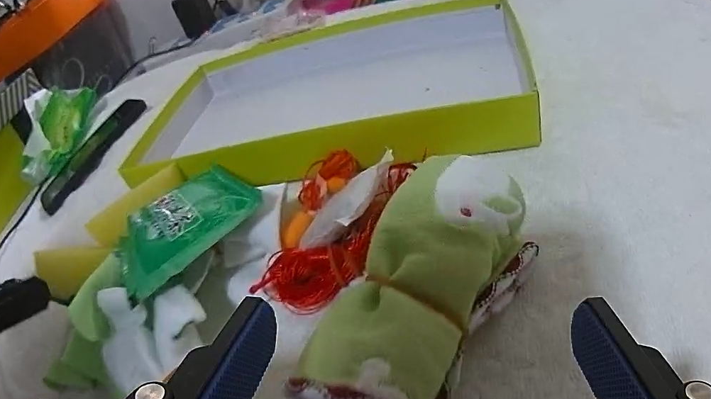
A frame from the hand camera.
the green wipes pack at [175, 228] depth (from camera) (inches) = 7.0
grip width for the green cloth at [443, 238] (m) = 0.039
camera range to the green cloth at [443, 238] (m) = 0.138
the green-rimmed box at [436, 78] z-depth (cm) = 29.4
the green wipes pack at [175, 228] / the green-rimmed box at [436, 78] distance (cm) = 19.4
